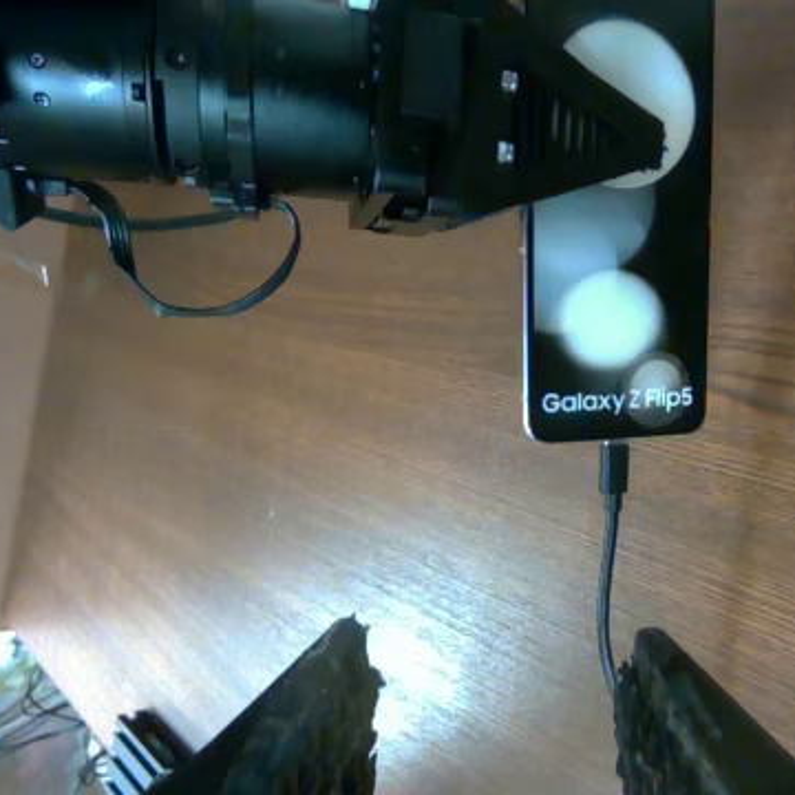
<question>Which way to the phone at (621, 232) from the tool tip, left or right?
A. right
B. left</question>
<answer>A</answer>
